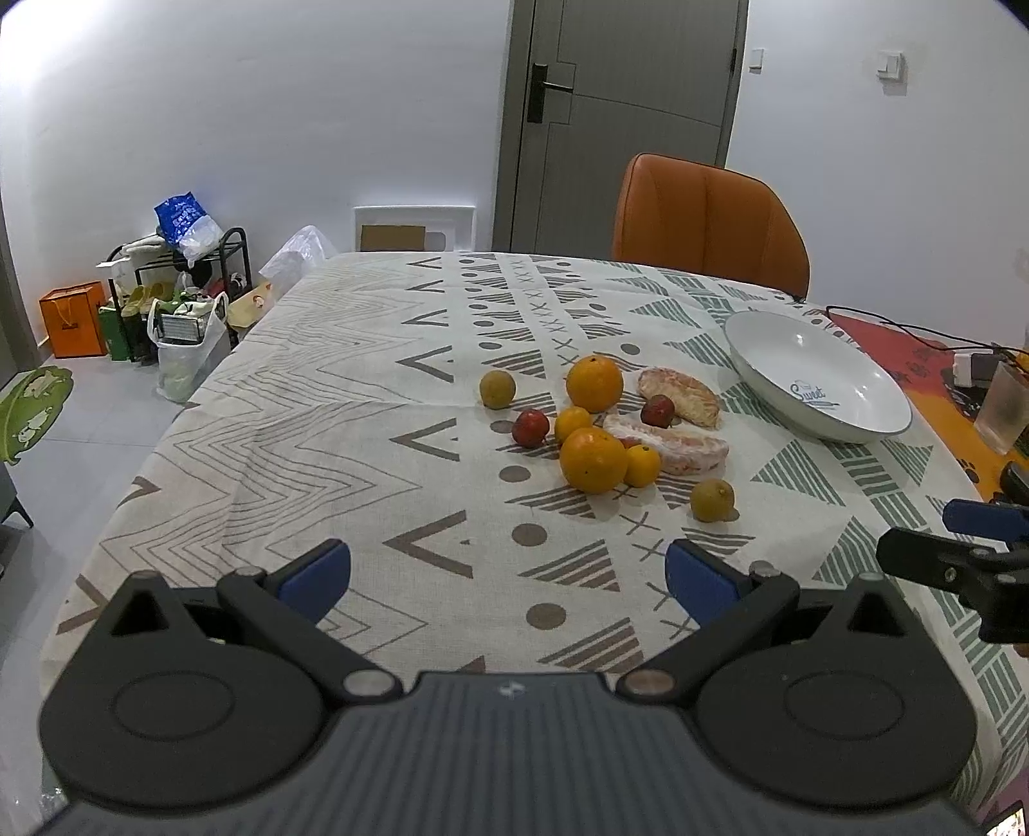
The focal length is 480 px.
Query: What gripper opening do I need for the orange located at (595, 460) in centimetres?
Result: It measures about 3.9 cm.
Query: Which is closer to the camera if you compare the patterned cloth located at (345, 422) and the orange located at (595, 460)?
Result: The orange, I think.
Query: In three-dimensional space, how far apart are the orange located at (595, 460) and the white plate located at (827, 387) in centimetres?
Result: The distance is about 31.4 cm.
